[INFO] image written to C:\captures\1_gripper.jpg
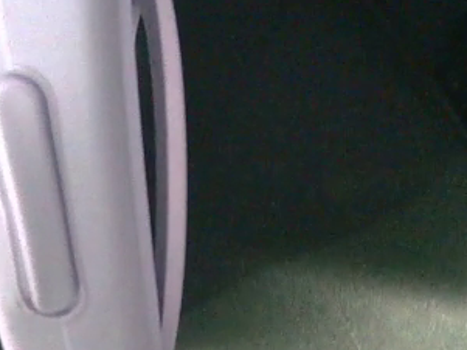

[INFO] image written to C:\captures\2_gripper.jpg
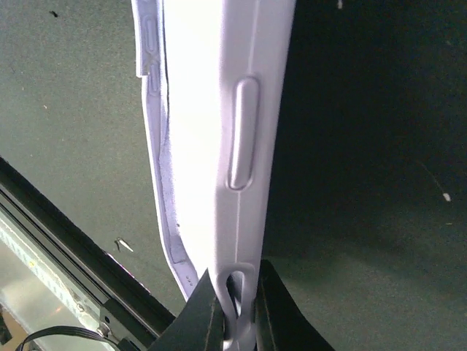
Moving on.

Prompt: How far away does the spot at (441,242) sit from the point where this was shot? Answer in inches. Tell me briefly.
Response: It's about 3.1 inches away.

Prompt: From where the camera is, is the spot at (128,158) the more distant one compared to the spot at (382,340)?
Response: yes

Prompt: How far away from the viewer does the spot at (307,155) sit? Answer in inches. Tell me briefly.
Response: The spot at (307,155) sits about 3.5 inches away.

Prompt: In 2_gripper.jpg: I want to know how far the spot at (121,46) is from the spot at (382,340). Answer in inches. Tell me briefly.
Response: About 5.9 inches, straight-line.

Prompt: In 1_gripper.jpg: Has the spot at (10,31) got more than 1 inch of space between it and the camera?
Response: yes

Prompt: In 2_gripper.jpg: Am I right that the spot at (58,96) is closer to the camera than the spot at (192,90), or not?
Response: no

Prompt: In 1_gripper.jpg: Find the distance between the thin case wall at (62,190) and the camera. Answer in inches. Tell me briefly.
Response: The camera is 1.6 inches from the thin case wall at (62,190).

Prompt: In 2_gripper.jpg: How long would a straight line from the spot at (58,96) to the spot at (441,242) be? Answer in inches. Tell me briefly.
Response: That's roughly 7.1 inches.

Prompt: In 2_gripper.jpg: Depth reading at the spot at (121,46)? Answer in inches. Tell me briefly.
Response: It's 4.4 inches away.

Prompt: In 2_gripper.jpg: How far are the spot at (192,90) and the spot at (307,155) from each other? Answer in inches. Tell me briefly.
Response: Close to 1.6 inches.

